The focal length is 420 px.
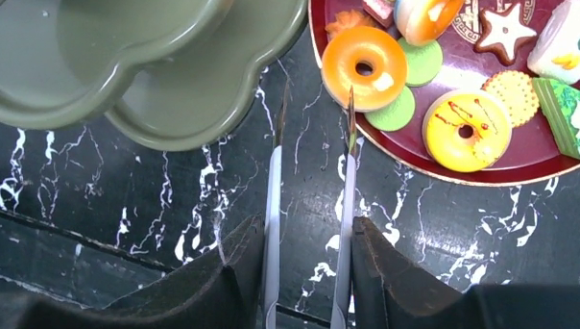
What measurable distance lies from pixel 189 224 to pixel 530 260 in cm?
32.2

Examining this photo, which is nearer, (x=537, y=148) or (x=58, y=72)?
(x=58, y=72)

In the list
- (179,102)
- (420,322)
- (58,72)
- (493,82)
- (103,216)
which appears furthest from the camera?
(103,216)

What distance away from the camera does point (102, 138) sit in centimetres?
43.4

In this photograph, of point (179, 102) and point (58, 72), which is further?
point (179, 102)

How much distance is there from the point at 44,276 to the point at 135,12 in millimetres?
339

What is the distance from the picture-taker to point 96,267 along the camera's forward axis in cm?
45.3

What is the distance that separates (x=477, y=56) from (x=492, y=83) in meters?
0.028

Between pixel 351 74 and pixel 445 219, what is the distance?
6.18 inches

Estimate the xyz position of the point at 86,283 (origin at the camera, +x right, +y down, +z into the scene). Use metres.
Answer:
(-0.214, 0.126, 0.457)

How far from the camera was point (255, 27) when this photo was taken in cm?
38.2

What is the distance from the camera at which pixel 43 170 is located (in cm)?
45.2

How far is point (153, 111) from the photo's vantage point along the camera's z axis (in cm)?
41.5

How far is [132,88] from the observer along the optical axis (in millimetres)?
417

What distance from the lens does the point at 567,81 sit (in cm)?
29.9

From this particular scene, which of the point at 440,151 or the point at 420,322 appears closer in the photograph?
the point at 420,322

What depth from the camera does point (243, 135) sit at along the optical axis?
0.400 metres

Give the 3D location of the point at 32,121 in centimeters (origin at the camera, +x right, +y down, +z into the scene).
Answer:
(-16.1, -2.7, 27.6)

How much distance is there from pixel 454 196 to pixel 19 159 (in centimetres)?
43.9

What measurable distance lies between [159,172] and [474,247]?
12.14 inches

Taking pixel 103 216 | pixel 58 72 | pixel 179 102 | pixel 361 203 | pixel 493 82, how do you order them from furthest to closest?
pixel 103 216
pixel 179 102
pixel 361 203
pixel 493 82
pixel 58 72

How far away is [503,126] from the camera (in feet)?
1.012

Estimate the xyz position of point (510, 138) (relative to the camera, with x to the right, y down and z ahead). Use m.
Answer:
(0.175, -0.021, 0.315)
